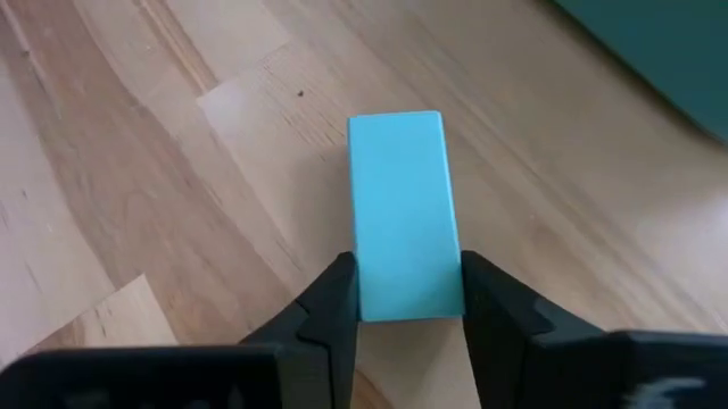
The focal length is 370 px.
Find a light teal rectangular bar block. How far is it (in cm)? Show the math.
Position in the image: (405, 227)
Endpoints: (396, 114), (412, 319)
Size in pixels = √((412 − 396)² + (319 − 114)²) = 206 px
Real size ≈ 5.7 cm
Distance from the camera = focal length × real size / size in pixels = 370 × 5.7 / 206 = 10.2 cm
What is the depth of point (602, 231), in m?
0.108
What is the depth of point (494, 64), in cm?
12.6
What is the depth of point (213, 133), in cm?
12.7
